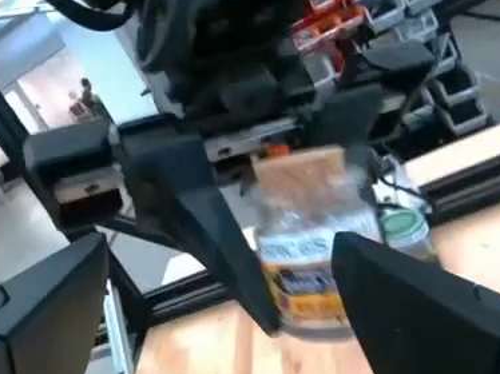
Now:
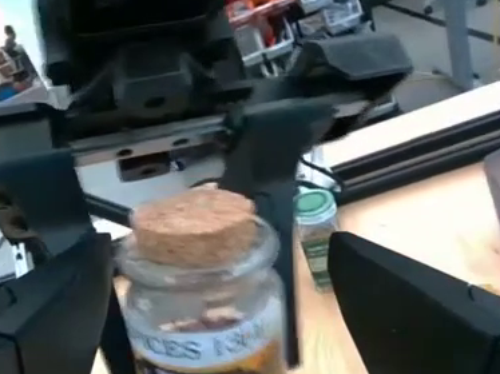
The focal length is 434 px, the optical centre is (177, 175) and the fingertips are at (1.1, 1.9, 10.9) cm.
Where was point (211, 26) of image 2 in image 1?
[281, 45]
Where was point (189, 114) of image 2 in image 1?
[270, 115]
